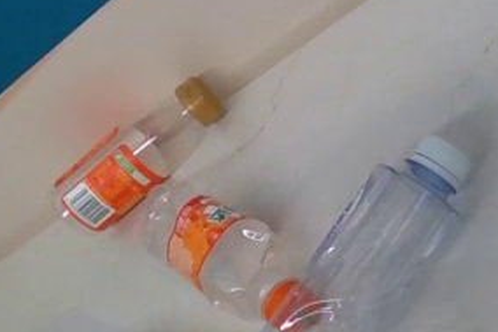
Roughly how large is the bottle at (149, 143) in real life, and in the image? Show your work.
Physical size ≈ 15.8 cm
Edges: (66, 219), (209, 91)
Apparent size = √((209 − 66)² + (219 − 91)²) = 192 px
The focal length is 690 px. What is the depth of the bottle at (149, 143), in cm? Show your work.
Depth = focal length × physical size / apparent size = 690 × 15.8 / 192 = 56.8 cm
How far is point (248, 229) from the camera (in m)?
0.432
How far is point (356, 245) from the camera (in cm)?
36.3
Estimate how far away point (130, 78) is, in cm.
57.1
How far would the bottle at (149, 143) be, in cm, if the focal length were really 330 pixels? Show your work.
Depth = focal length × physical size / apparent size = 330 × 15.8 / 192 = 27.2 cm
